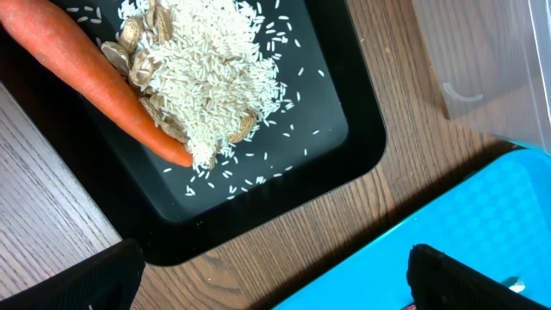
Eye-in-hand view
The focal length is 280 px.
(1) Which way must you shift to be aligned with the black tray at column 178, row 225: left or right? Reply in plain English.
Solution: Left, that's it.
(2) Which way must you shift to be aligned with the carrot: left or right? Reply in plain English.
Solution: Left, that's it.
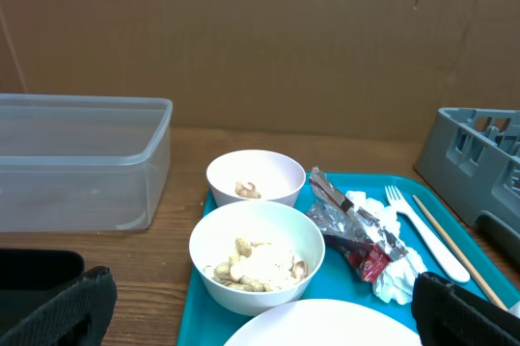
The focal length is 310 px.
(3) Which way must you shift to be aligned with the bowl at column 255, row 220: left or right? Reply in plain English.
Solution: Left, that's it.
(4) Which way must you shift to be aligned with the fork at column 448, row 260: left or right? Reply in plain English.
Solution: Right, that's it.
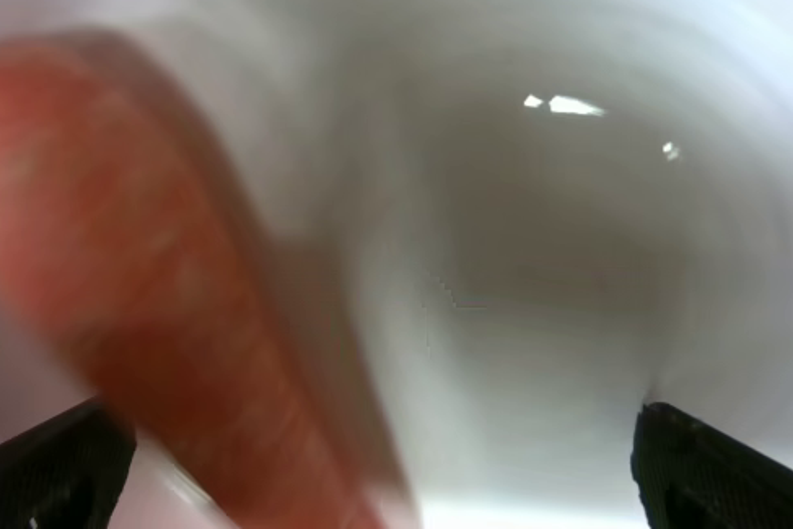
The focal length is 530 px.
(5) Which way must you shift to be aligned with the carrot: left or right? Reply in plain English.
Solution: Left, that's it.
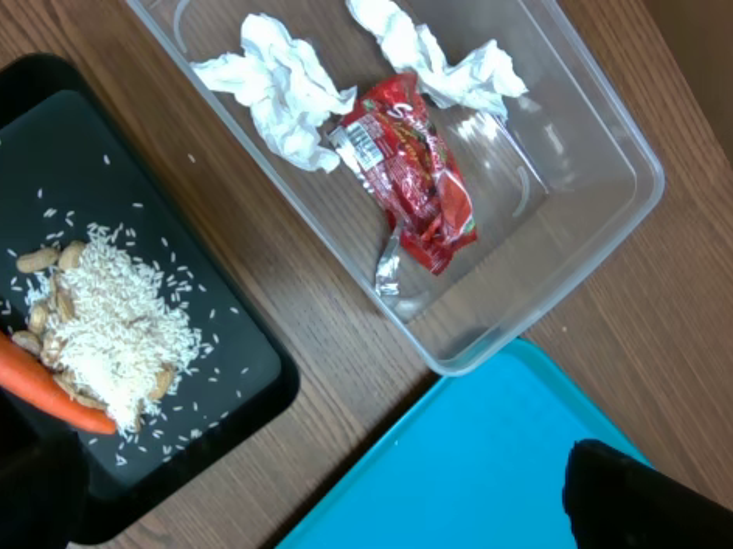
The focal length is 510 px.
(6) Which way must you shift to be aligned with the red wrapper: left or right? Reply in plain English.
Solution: Right, that's it.
